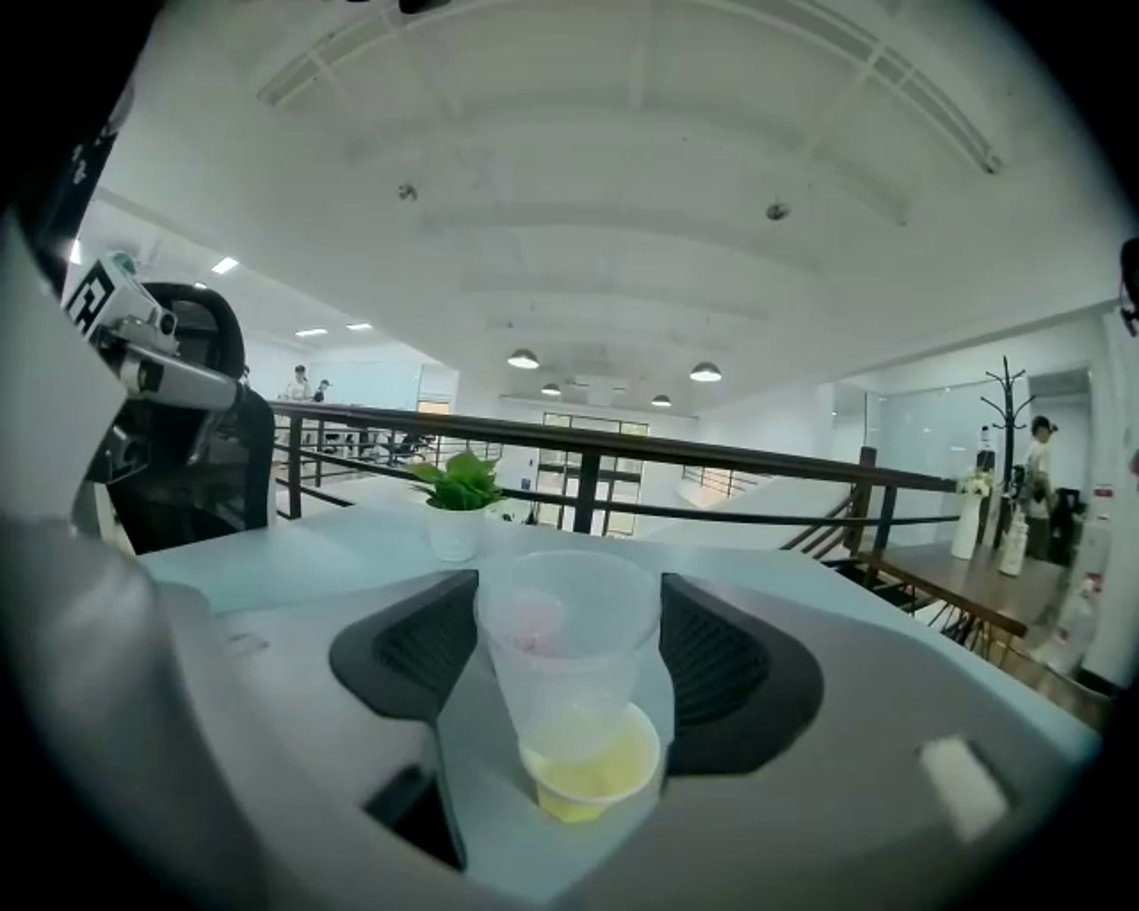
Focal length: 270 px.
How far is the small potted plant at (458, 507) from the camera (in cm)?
46.2
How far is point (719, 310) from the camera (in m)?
4.106
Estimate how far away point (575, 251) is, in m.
3.333
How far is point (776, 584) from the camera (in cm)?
43.9
